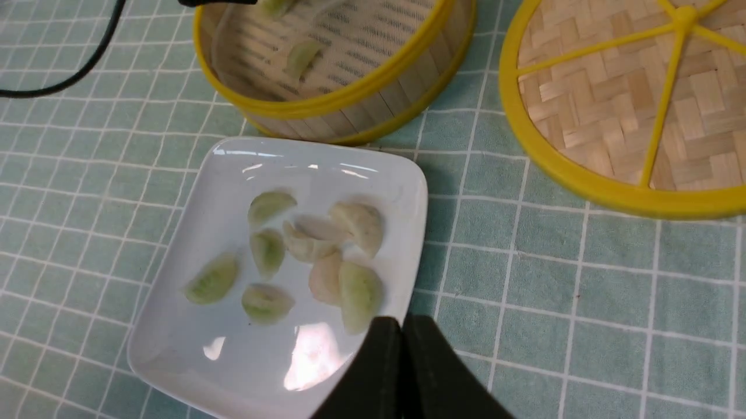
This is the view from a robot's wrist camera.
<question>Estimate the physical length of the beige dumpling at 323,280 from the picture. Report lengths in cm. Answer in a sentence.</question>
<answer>The longest measurement of the beige dumpling at 323,280 is around 3.7 cm.</answer>
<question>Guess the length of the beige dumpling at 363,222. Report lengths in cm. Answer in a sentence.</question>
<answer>Based on the photo, the length of the beige dumpling at 363,222 is estimated at 4.9 cm.</answer>
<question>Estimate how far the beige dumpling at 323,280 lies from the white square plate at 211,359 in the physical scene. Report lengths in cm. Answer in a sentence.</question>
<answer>The white square plate at 211,359 and the beige dumpling at 323,280 are 12.5 cm apart.</answer>
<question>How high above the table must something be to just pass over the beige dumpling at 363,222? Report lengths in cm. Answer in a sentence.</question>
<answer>Measured up from the table, the highest point of the beige dumpling at 363,222 is at 1.7 cm.</answer>
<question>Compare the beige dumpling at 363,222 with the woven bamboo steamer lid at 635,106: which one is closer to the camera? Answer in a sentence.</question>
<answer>Comparing the beige dumpling at 363,222 and the woven bamboo steamer lid at 635,106, the smaller distance from the camera belongs to the woven bamboo steamer lid.</answer>
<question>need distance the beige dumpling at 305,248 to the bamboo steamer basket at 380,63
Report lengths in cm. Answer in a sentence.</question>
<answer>The direct distance between the beige dumpling at 305,248 and the bamboo steamer basket at 380,63 works out to 17.5 cm.</answer>
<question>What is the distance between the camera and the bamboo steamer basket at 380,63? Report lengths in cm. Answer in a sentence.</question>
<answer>The estimated depth of the bamboo steamer basket at 380,63 from the camera is 46.6 cm.</answer>
